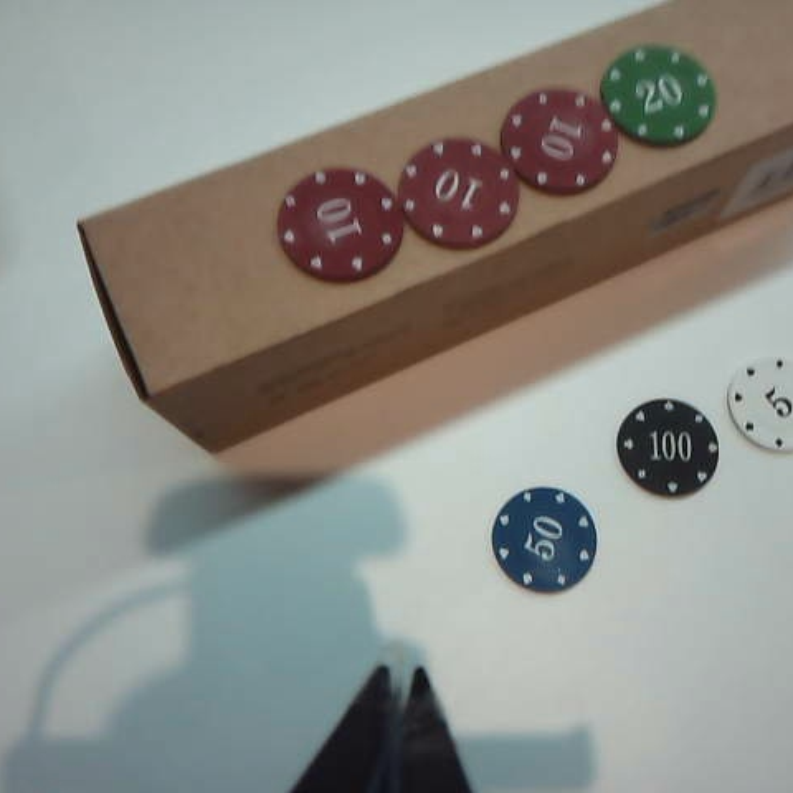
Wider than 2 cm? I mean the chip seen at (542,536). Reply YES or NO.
YES

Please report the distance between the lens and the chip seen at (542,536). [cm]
27.7

